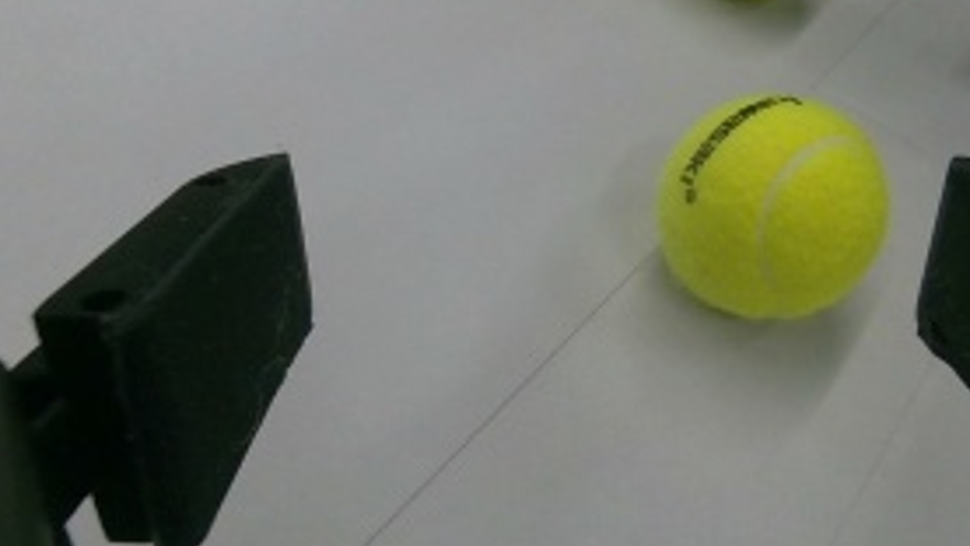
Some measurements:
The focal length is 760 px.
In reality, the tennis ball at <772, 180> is 6.2 centimeters wide.
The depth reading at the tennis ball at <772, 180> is 19.8 centimeters.
